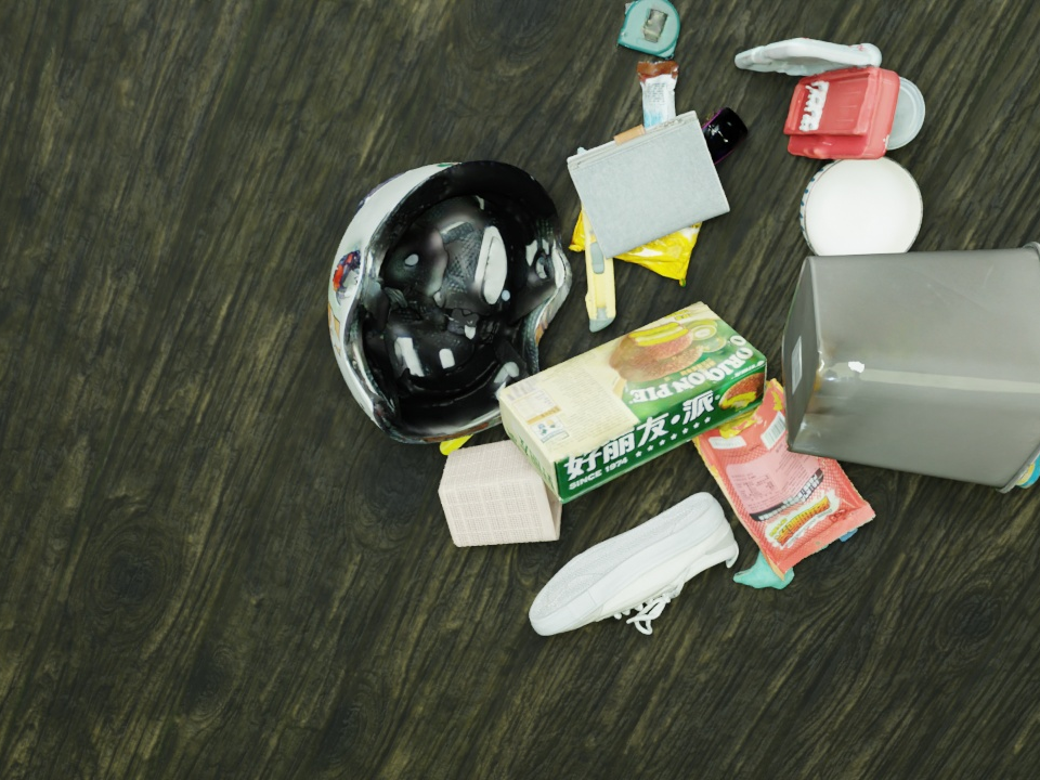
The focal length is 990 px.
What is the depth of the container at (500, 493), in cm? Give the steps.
Edges: (440, 502), (561, 503)
Actual span ≈ 12.7 cm
Apparent span = √((561 - 440)² + (503 - 502)²) = 121 px
Depth = focal length · actual span / apparent span = 990 · 12.7 / 121 = 103.9 cm
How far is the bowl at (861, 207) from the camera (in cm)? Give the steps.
Edges: (799, 207), (924, 207)
Actual span ≈ 12.4 cm
Apparent span = 924 - 799 = 125 px
Depth = focal length · actual span / apparent span = 990 · 12.4 / 125 = 98.2 cm
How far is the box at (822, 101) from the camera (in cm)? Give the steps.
Edges: (743, 69), (890, 70)
Actual span ≈ 13.1 cm
Apparent span = √((890 - 743)² + (70 - 69)²) = 147 px
Depth = focal length · actual span / apparent span = 990 · 13.1 / 147 = 88.2 cm
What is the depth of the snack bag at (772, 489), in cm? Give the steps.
Edges: (732, 419), (826, 547)
Actual span ≈ 16.7 cm
Apparent span = √((826 - 732)² + (547 - 419)²) = 159 px
Depth = focal length · actual span / apparent span = 990 · 16.7 / 159 = 104.0 cm
